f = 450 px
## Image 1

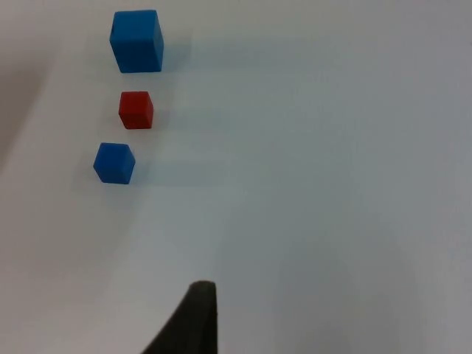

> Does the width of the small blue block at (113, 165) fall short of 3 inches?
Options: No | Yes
Yes
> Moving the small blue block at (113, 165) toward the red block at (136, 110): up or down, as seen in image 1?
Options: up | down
up
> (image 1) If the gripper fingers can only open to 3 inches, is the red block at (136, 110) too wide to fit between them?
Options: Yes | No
No
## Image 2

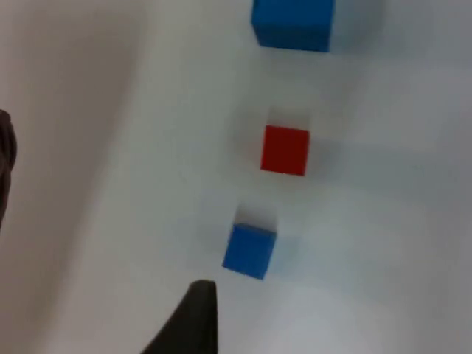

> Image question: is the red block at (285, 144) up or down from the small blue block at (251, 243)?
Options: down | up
up
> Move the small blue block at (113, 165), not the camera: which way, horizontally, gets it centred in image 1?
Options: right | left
right
